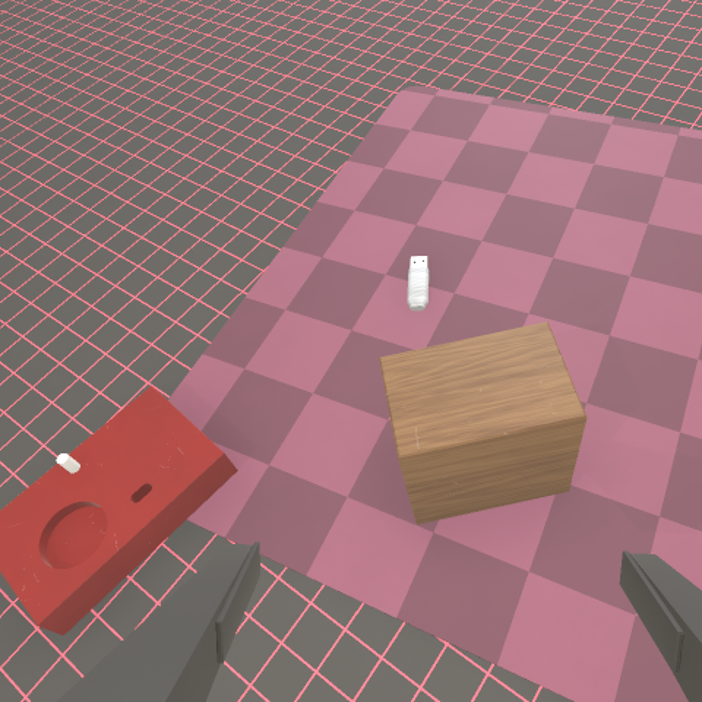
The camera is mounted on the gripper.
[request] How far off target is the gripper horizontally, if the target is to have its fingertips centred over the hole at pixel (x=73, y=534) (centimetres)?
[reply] 22cm.
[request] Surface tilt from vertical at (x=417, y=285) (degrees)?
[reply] 89 degrees.
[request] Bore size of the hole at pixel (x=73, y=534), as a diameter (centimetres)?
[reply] 4cm.
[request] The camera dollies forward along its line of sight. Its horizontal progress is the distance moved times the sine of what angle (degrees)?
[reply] 37 degrees.
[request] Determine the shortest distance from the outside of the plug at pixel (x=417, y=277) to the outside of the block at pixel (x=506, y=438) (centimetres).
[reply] 9cm.
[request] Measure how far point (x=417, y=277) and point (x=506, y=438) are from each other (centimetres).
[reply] 18cm.
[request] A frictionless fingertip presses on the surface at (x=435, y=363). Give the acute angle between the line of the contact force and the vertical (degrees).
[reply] 0 degrees.
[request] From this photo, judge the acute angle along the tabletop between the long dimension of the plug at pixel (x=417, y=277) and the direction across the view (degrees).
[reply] 85 degrees.
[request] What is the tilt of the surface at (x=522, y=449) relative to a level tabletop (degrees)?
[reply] 90 degrees.
